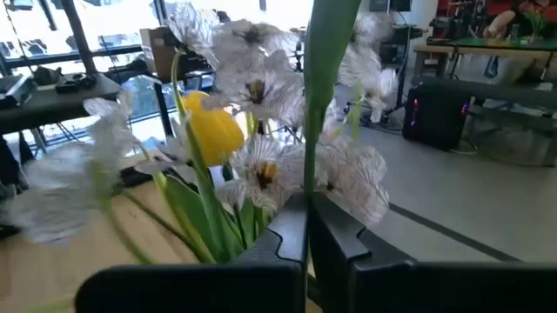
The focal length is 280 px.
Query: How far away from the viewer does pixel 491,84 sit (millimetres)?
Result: I'd estimate 2256 millimetres.
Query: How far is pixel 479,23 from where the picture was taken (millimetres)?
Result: Around 2383 millimetres.
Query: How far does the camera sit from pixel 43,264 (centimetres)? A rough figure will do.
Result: It's 46 centimetres away.
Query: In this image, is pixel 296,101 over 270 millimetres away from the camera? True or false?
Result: false
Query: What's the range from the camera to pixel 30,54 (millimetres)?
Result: It's 2635 millimetres away.
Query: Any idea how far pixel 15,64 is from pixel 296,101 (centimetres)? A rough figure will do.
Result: About 361 centimetres.
